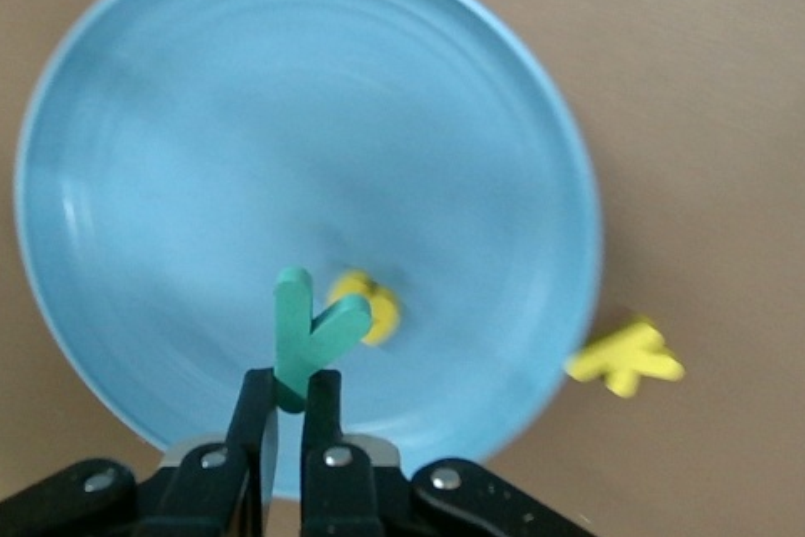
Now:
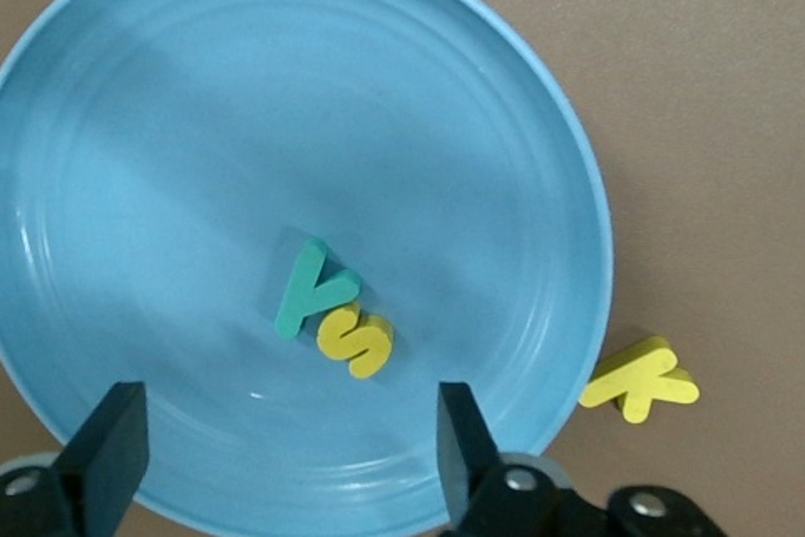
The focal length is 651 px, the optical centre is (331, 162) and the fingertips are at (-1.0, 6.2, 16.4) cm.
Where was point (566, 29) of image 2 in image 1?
[562, 31]
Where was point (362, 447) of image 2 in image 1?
[368, 409]
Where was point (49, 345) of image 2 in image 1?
[89, 310]
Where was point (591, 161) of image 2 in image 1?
[583, 154]
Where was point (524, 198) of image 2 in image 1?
[522, 186]
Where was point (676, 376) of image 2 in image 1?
[663, 355]
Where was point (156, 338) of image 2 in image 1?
[185, 308]
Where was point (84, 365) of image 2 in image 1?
[119, 329]
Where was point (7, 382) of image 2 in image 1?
[51, 342]
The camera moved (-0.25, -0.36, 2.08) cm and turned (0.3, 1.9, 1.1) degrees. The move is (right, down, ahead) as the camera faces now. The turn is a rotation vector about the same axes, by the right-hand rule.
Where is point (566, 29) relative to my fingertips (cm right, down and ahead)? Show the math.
Match in image 1: (562, 31)
Lens distortion: small
Without the rotation = (562, 31) rotated by (-0.3, -1.9, -1.1) degrees = (535, 32)
Parallax in x = 535 - 566 = -31 px
Pixels from centre = 535 - 331 = 204 px
Depth = (focal length * move right - pixels from centre * move ahead) / parallax = (651 * (-0.25) - 204 * 2.08) / (-31) = (-162.75 - 424.32) / (-31) = -587.07 / (-31) = 18.9 cm
Right of the camera = (x - centre x) * depth / focal length = (566 - 331) * 18.9 / 651 = 6.8 cm
Down from the camera = (y - centre y) * depth / focal length = (29 - 162) * 18.9 / 651 = -3.9 cm
Offset = (right, down, depth) - fingertips = (6.8, -3.9, 18.9) - (-1.0, 6.2, 16.4) = (7.8, -10.1, 2.5) cm
Between the fingers? no
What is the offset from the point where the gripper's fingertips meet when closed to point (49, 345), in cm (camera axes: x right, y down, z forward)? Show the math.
Match in image 1: (89, 310)
Lens distortion: small
Without the rotation = (89, 310) rotated by (-0.3, -1.9, -1.1) degrees = (67, 320)
Parallax in y = 320 - 345 = -25 px
Pixels from centre = 320 - 162 = 158 px
Depth = (focal length * move down - pixels from centre * move ahead) / parallax = (651 * (-0.36) - 158 * 2.08) / (-25) = (-234.36 - 328.64) / (-25) = -563 / (-25) = 22.5 cm
Right of the camera = (x - centre x) * depth / focal length = (49 - 331) * 22.5 / 651 = -9.7 cm
Down from the camera = (y - centre y) * depth / focal length = (345 - 162) * 22.5 / 651 = 6.3 cm
Offset = (right, down, depth) - fingertips = (-9.7, 6.3, 22.5) - (-1.0, 6.2, 16.4) = (-8.7, 0.1, 6.1) cm
Between the fingers? no
